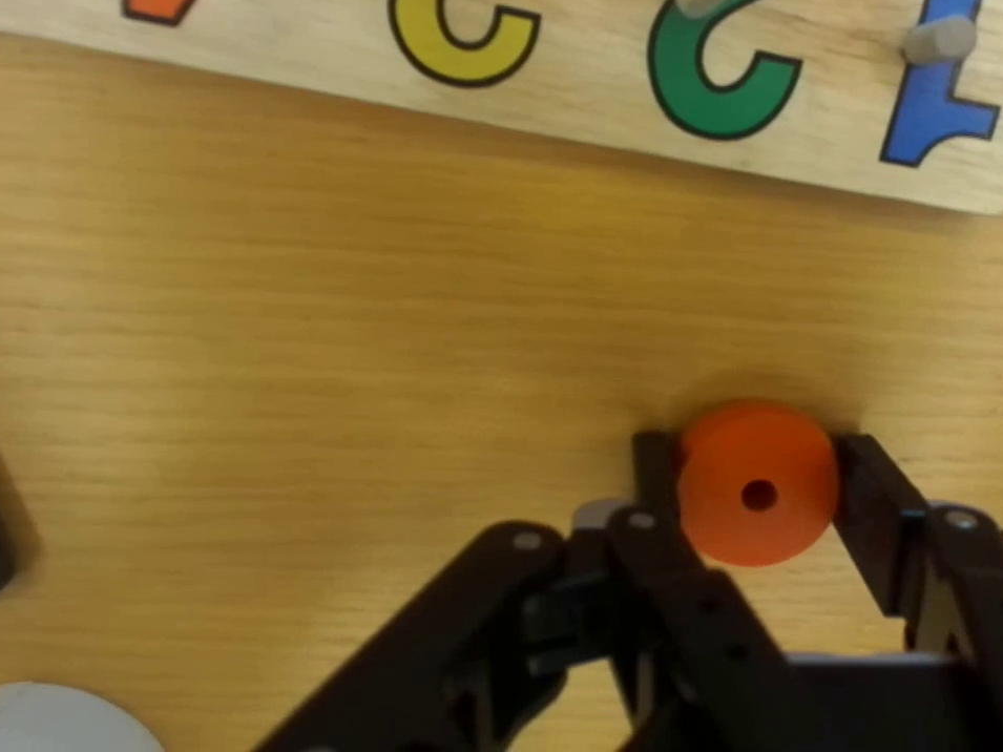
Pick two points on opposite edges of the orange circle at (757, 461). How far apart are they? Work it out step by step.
Real size ≈ 3.6 cm
Opposite edges: (757, 400), (757, 566)
Apparent size = 566 - 400 = 166 px
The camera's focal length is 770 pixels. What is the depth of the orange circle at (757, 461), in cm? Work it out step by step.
Distance from the camera = focal length · real size / apparent size = 770 · 3.6 / 166 = 16.7 cm
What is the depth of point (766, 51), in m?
0.13
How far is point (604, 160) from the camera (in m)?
0.15
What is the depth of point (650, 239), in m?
0.15
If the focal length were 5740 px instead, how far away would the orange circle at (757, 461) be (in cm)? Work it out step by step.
Distance from the camera = focal length · real size / apparent size = 5740 · 3.6 / 166 = 124.5 cm
